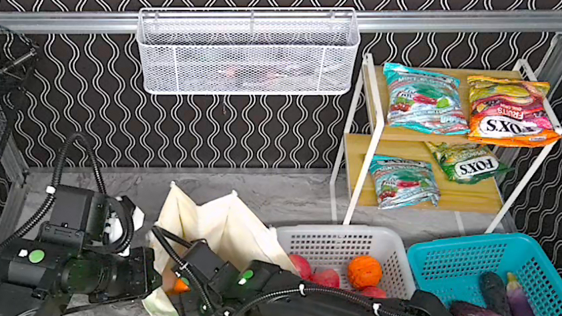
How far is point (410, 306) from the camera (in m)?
0.540
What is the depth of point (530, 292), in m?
0.962
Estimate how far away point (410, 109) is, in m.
0.809
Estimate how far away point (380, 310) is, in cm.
54.1
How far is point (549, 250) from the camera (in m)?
1.033
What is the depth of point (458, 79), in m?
0.890
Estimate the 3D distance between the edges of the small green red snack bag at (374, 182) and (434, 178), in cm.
11.3
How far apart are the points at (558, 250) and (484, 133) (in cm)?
40.7
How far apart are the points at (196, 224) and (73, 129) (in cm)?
51.7
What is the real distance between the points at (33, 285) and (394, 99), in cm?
63.6
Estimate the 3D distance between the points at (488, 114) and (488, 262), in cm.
34.4
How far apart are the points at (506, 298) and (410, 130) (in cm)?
41.1
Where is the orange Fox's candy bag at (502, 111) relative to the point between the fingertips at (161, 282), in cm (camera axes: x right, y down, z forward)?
54.5, -27.0, 4.8
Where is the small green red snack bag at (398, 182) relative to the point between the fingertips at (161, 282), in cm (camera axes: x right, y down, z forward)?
42.1, -16.7, 17.5
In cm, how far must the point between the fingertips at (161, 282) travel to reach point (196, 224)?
12.7
